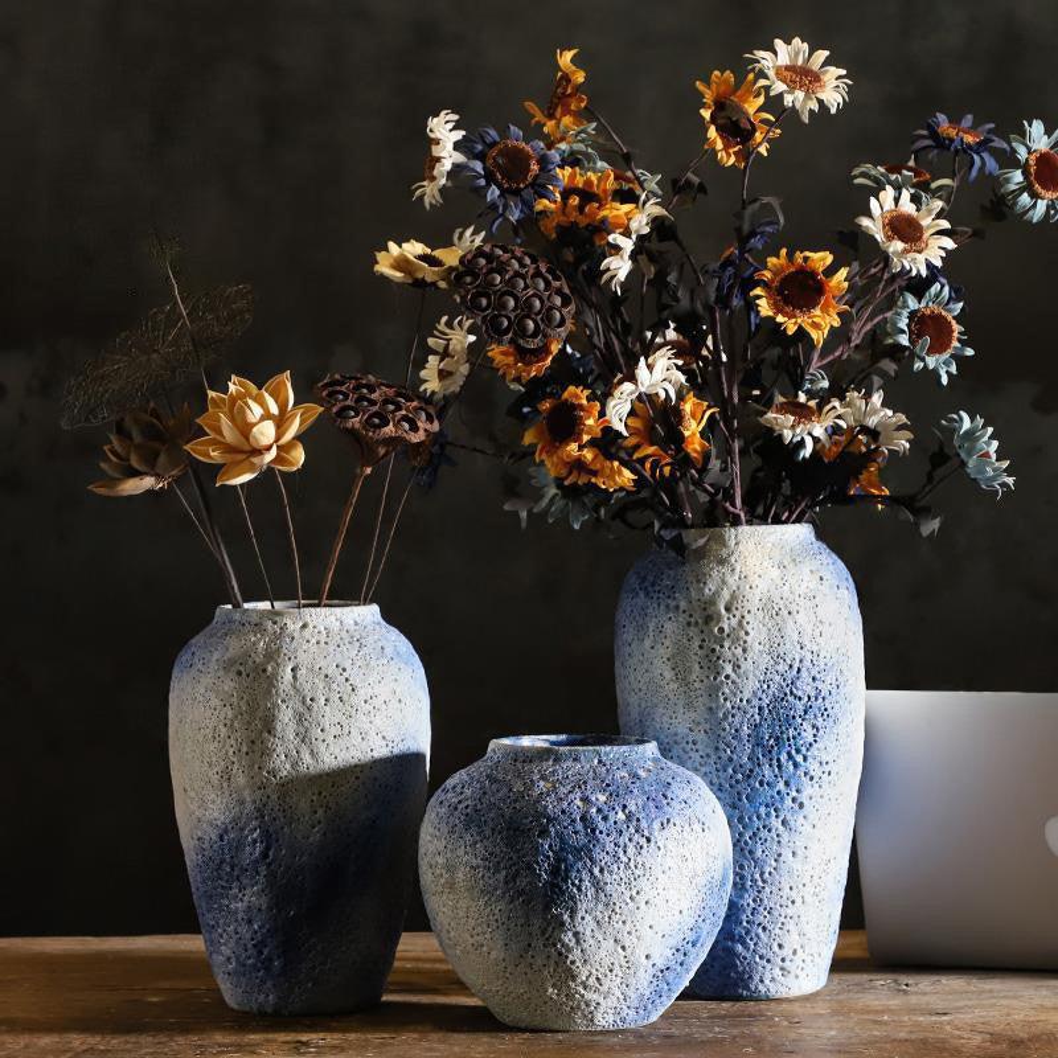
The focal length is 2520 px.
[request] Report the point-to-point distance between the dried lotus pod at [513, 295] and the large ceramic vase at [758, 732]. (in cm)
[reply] 37 cm
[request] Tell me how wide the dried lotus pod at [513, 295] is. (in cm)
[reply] 9 cm
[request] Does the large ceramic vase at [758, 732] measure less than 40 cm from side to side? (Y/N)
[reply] Y
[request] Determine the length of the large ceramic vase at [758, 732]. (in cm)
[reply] 35 cm
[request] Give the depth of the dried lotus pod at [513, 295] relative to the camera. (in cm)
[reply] 181 cm
